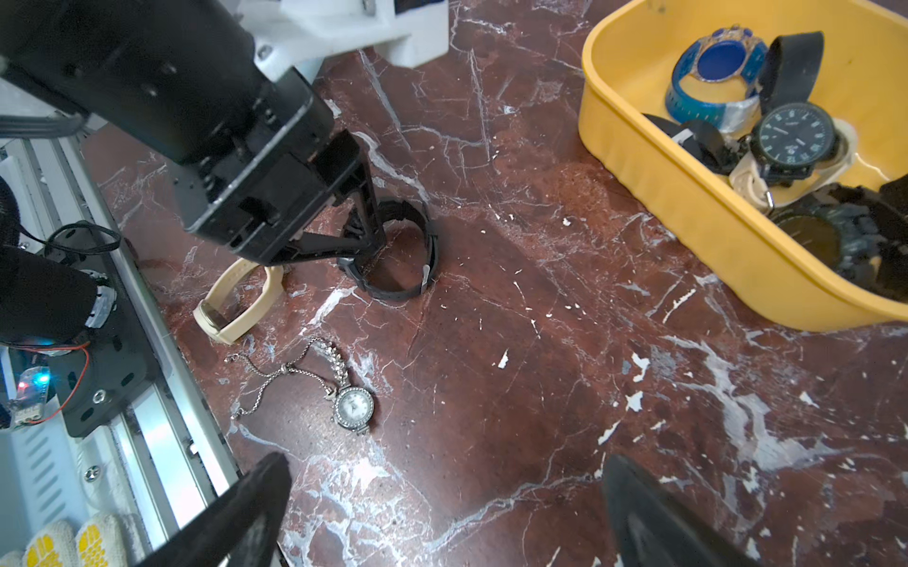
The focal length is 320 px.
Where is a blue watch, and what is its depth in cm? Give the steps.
Pixel: (726, 55)
Opposite edges: (707, 122), (730, 27)
Size in the image = sqrt((730 - 707)^2 + (122 - 27)^2) = 98 px
Real size: about 7.4 cm
Depth = focal length * real size / size in the image = 320 * 7.4 / 98 = 24.2 cm
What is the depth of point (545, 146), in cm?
27.9
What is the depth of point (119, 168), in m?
0.354
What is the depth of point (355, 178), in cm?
14.9
